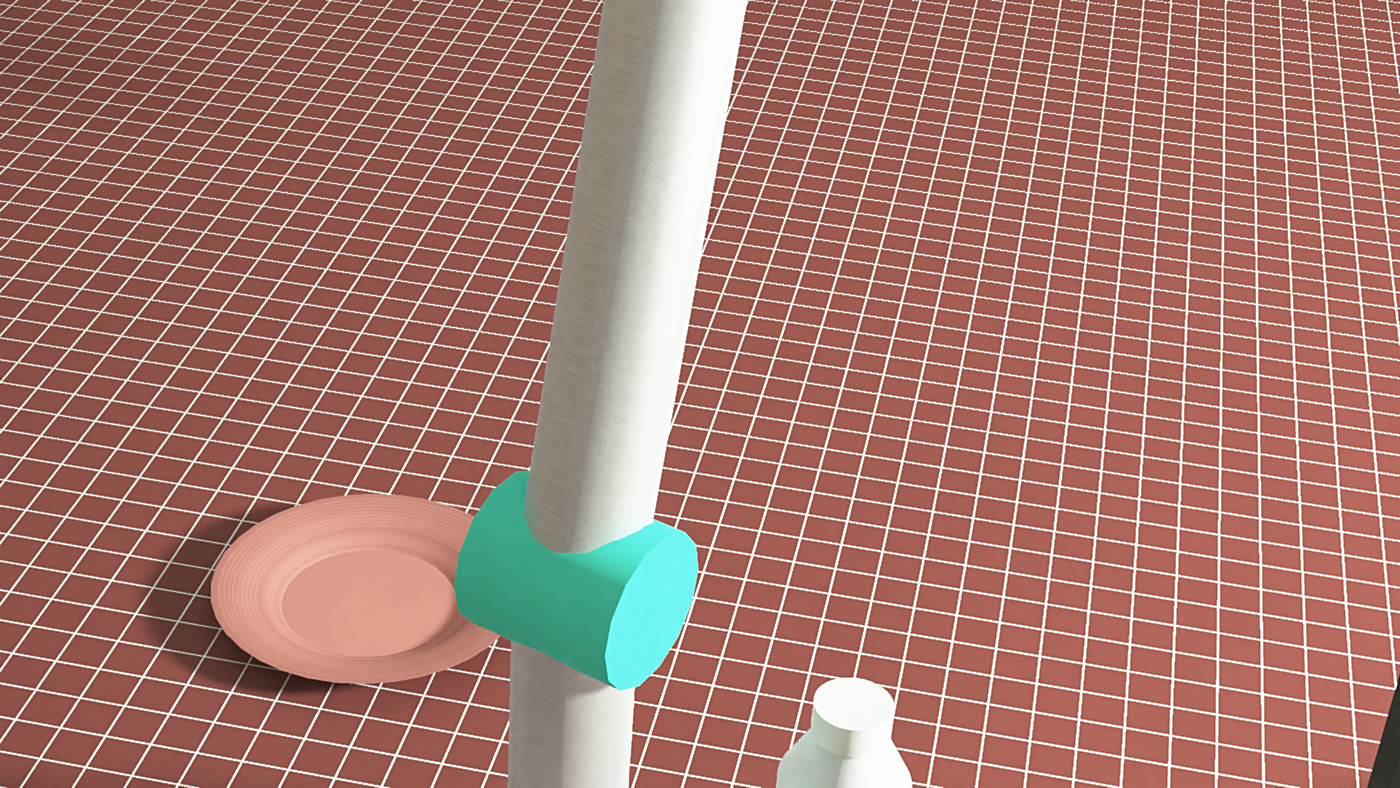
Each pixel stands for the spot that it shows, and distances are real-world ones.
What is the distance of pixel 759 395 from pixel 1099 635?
25.2 cm

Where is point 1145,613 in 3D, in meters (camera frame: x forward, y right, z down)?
(1.121, 0.215, 0.106)

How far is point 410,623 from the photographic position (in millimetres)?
1073

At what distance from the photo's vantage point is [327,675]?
1.02m

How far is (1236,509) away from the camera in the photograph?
47.27 inches

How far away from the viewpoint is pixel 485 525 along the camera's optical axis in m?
0.81

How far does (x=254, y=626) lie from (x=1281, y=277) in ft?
2.25

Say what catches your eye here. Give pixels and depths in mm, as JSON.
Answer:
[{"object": "plate", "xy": [350, 590], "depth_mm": 1091}]

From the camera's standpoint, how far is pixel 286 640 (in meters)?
1.05

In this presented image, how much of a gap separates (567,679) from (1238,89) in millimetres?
976

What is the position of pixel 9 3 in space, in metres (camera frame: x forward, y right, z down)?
(1.637, -0.486, -0.275)

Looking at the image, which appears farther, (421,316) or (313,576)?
(421,316)

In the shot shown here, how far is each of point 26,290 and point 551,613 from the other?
0.62 metres

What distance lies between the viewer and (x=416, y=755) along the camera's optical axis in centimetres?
100.4

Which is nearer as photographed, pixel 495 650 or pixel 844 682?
pixel 844 682

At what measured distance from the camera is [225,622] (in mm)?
1049

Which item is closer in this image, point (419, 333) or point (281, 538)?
point (281, 538)

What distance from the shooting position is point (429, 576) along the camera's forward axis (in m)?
1.10
